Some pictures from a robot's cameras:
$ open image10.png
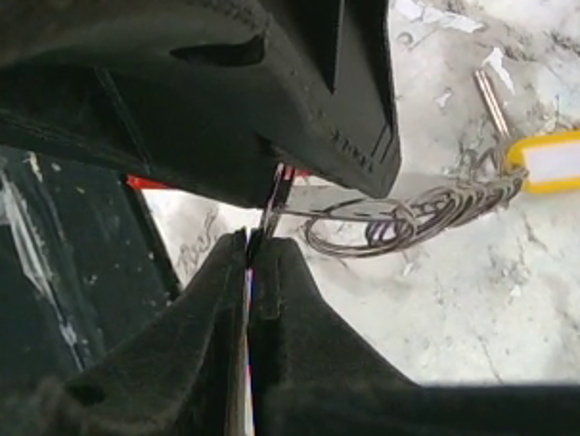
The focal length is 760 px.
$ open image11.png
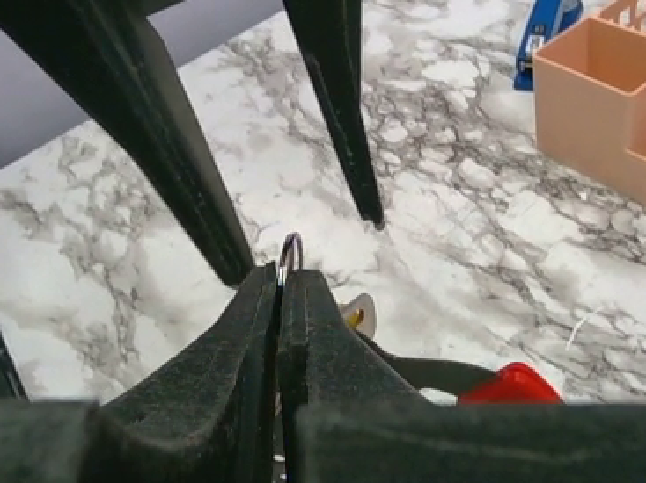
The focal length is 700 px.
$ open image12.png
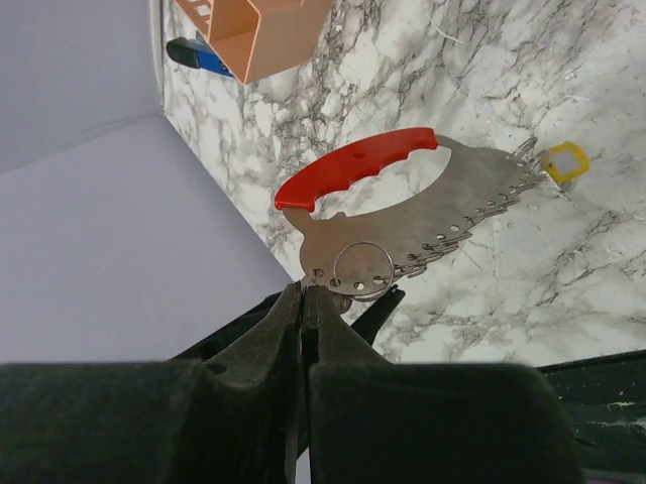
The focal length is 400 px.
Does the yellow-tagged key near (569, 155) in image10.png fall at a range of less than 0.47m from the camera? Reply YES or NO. YES
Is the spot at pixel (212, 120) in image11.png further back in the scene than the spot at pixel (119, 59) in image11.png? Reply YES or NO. YES
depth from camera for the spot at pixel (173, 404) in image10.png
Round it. 0.07m.
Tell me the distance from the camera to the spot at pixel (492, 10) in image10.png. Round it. It's 0.30m away.
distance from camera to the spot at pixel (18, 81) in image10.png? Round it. It's about 0.09m away.
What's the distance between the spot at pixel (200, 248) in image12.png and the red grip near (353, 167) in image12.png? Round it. About 0.62m, straight-line.
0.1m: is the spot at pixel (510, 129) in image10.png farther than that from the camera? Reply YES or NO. YES
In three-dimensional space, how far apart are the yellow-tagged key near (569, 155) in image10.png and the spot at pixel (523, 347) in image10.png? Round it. Around 0.08m.
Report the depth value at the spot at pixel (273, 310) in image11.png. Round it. 0.12m, roughly.
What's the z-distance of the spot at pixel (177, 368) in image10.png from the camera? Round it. Roughly 0.08m.
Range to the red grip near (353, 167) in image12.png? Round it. Roughly 0.21m from the viewpoint.
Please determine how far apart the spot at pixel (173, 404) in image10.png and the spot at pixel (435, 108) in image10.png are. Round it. Around 0.26m.
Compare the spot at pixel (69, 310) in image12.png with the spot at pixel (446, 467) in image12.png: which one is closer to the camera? The spot at pixel (446, 467) in image12.png, by the look of it.
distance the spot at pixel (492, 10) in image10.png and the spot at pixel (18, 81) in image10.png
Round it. That's roughly 0.25m.
